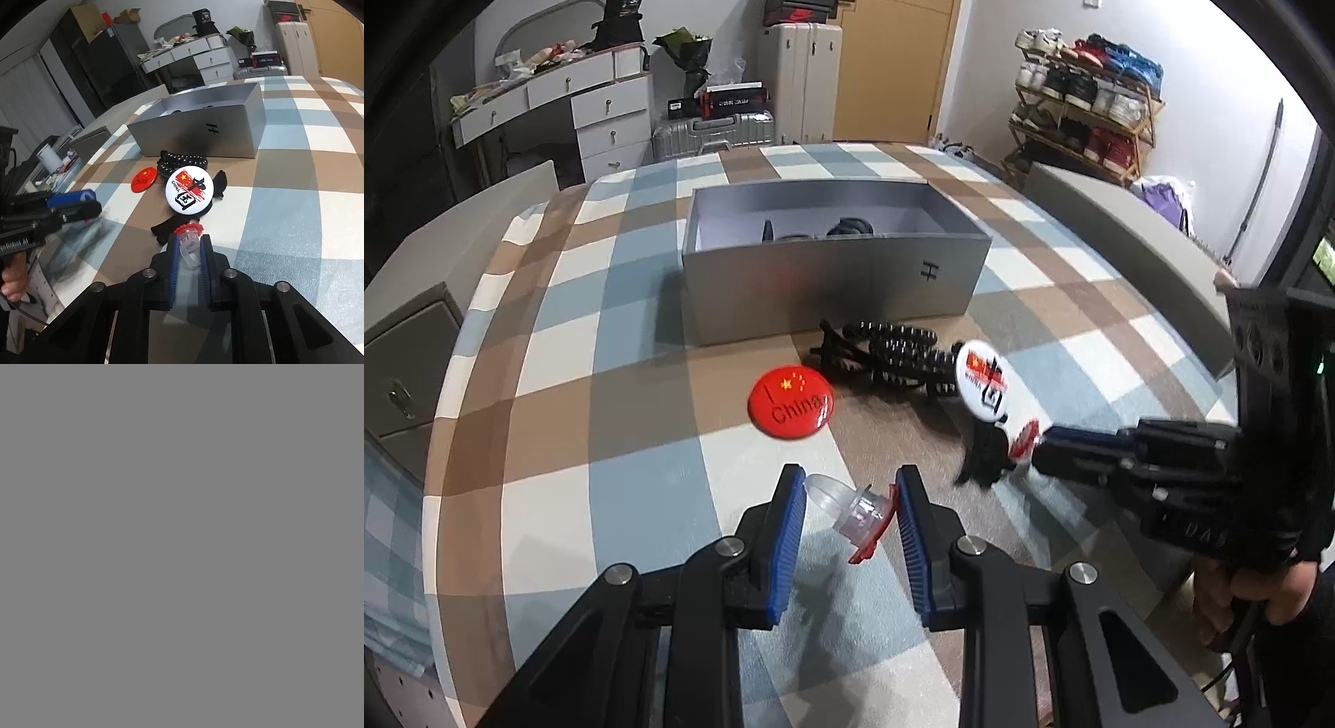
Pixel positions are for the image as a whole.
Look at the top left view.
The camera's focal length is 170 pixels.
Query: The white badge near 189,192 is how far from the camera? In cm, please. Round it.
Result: Approx. 14 centimetres
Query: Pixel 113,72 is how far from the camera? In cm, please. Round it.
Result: Approx. 178 centimetres
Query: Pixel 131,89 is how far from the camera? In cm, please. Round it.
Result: Approx. 192 centimetres
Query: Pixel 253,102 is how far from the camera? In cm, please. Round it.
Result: Approx. 16 centimetres
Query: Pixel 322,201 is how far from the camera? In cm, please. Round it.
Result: Approx. 11 centimetres
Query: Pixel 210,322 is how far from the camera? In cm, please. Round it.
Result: Approx. 8 centimetres
